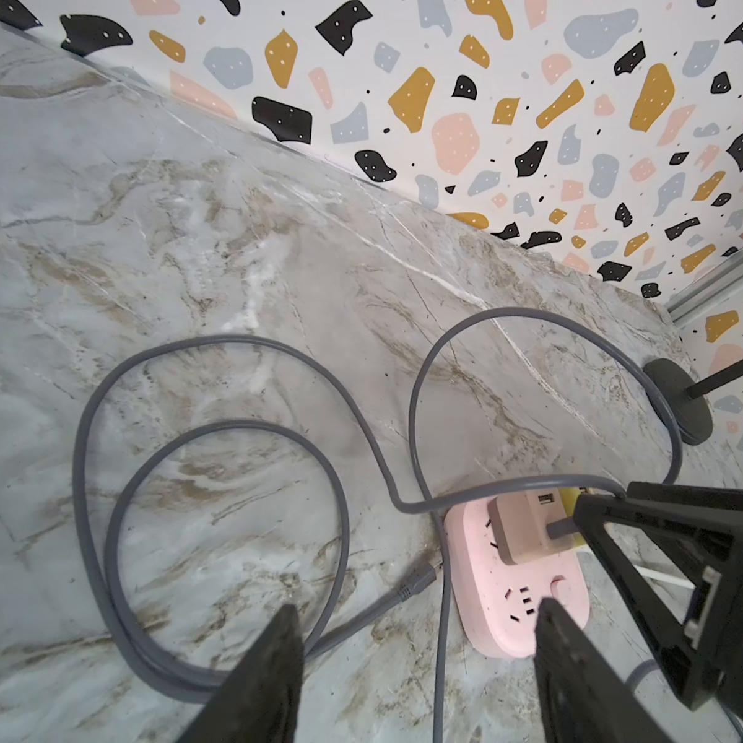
How far must you still advance to be level with the plug near (525, 512)? I need it in cm. Along the tool axis, the plug near (525, 512) sits beyond the tool tip by 13.4 centimeters.
Along the line the hand is pointing, how far ahead of the fingertips does the pink power strip near (500, 592) lie? I need it in cm. Ignoring sideways offset, the pink power strip near (500, 592) is ahead of the fingertips along the approach axis by 11.8 centimeters.
What's the sideways correction so the jaws line up with the plug near (525, 512)? I need it in cm. To be in line with the plug near (525, 512), the fingertips should slide 6.7 centimeters to the right.
Horizontal alignment with the pink power strip near (500, 592) requires moving which way, left or right? The lateral correction needed for the pink power strip near (500, 592) is to the right.
